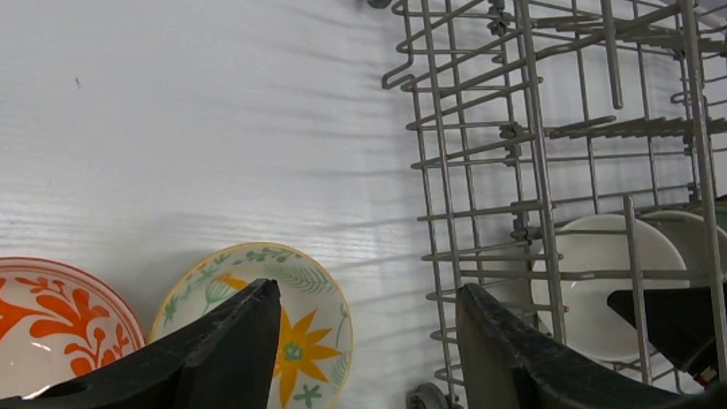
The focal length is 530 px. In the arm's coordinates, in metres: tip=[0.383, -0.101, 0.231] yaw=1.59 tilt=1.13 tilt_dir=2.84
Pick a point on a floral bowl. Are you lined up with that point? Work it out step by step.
Floral bowl: pixel (315, 342)
Spot straight below the gripper: (190, 300)
Gap right in the picture ≈ 0.072 m
Gap up in the picture ≈ -0.027 m
Picture right, in the arm's axes = (cos(yaw), sin(yaw)) = (cos(1.59), sin(1.59)) = (-0.019, 1.000)
Picture up, in the arm's axes = (-sin(yaw), cos(yaw)) = (-1.000, -0.019)
Move = gap right · picture right + gap up · picture up = 0.072 · (-0.019, 1.000) + (-0.027) · (-1.000, -0.019) = (0.026, 0.073) m
New position = tip + move = (0.383, -0.101) + (0.026, 0.073) = (0.409, -0.028) m
Distance to move = √(0.026² + 0.073²) = 0.077 m
Lined up (within 0.02 m)? 0.077 ≥ 0.02, so no
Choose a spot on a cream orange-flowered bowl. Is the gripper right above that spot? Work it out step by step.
Cream orange-flowered bowl: pixel (41, 322)
Spot straight below the gripper: (190, 300)
Gap right in the picture ≈ -0.078 m
Gap up in the picture ≈ -0.012 m
Picture right, in the arm's axes = (cos(yaw), sin(yaw)) = (cos(1.59), sin(1.59)) = (-0.019, 1.000)
Picture up, in the arm's axes = (-sin(yaw), cos(yaw)) = (-1.000, -0.019)
Move = gap right · picture right + gap up · picture up = -0.078 · (-0.019, 1.000) + (-0.012) · (-1.000, -0.019) = (0.013, -0.078) m
New position = tip + move = (0.383, -0.101) + (0.013, -0.078) = (0.396, -0.179) m
Distance to move = √(0.013² + (-0.078)²) = 0.079 m
Lined up (within 0.02 m)? 0.079 ≥ 0.02, so no
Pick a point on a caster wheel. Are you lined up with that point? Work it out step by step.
Caster wheel: pixel (427, 400)
Spot straight below the gripper: (190, 300)
Gap right in the picture ≈ 0.174 m
Gap up in the picture ≈ -0.076 m
Picture right, in the arm's axes = (cos(yaw), sin(yaw)) = (cos(1.59), sin(1.59)) = (-0.019, 1.000)
Picture up, in the arm's axes = (-sin(yaw), cos(yaw)) = (-1.000, -0.019)
Move = gap right · picture right + gap up · picture up = 0.174 · (-0.019, 1.000) + (-0.076) · (-1.000, -0.019) = (0.073, 0.175) m
New position = tip + move = (0.383, -0.101) + (0.073, 0.175) = (0.456, 0.074) m
Distance to move = √(0.073² + 0.175²) = 0.190 m
Lined up (within 0.02 m)? 0.190 ≥ 0.02, so no
